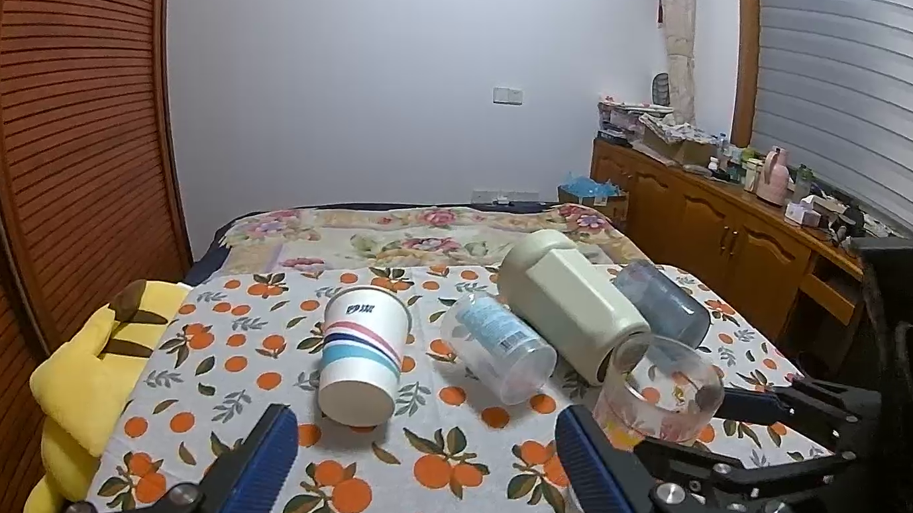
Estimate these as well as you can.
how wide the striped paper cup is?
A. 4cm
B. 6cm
B

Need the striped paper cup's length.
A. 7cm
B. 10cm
B

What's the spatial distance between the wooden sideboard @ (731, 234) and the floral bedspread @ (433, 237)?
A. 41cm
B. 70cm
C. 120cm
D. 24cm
C

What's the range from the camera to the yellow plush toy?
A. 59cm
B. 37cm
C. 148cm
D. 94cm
B

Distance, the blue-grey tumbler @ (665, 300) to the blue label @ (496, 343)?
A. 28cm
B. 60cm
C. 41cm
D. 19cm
D

